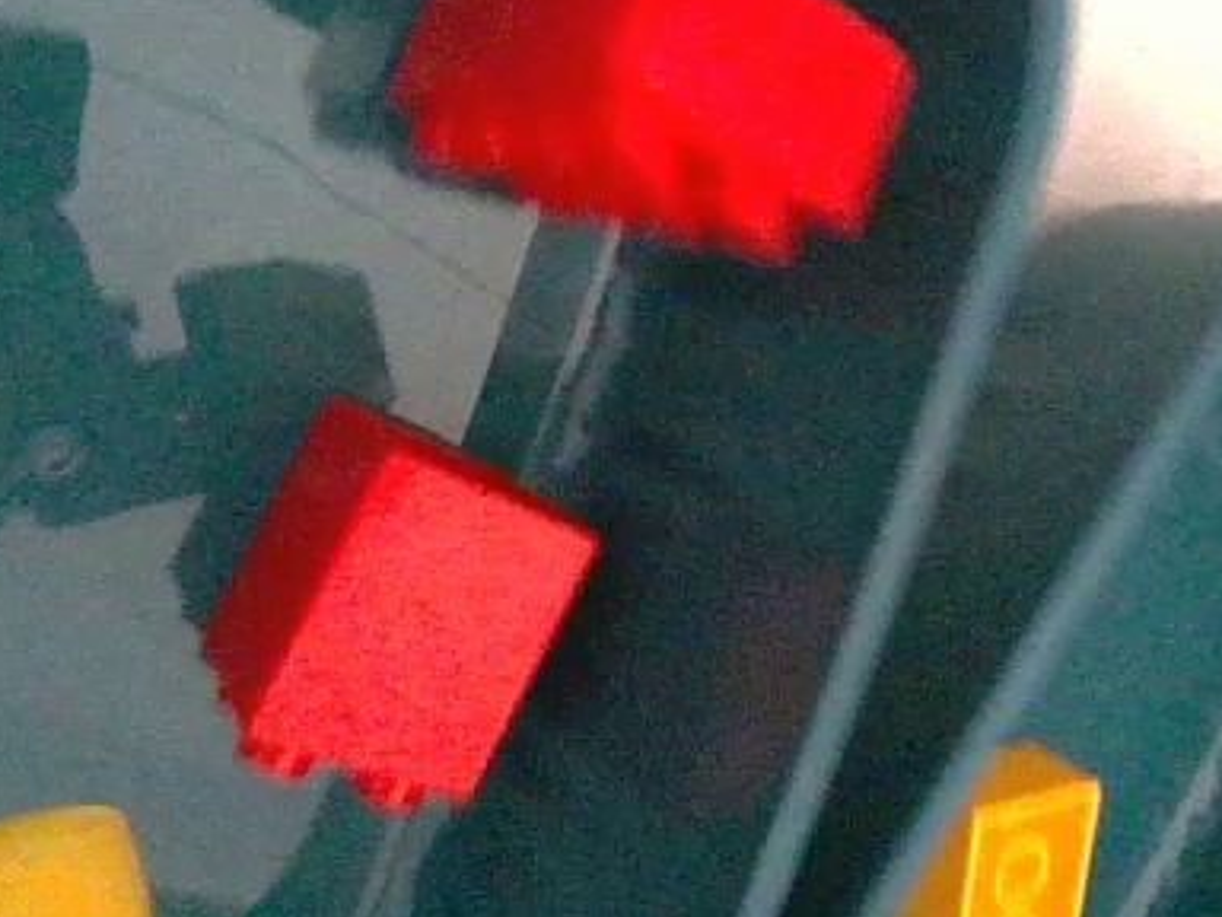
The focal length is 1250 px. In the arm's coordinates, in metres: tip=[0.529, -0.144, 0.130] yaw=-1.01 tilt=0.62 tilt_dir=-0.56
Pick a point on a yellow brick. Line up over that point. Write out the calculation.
Yellow brick: at (997, 896)
Spot straight below the gripper: (405, 592)
Offset right in the picture ≈ 0.112 m
Offset up in the picture ≈ -0.086 m
Picture right, in the arm's axes = (cos(yaw), sin(yaw)) = (cos(-1.01), sin(-1.01)) = (0.532, -0.847)
Picture up, in the arm's axes = (-sin(yaw), cos(yaw)) = (0.847, 0.532)
Move = offset right * picture right + offset up * picture up = 0.112 * (0.532, -0.847) + (-0.086) * (0.847, 0.532) = (-0.013, -0.141) m
Target = tip + move = (0.529, -0.144) + (-0.013, -0.141) = (0.516, -0.285) m
Length of the move = sqrt((-0.013)^2 + (-0.141)^2) = 0.142 m
Lined up before the move (within 0.02 m)? 0.142 >= 0.02, so no
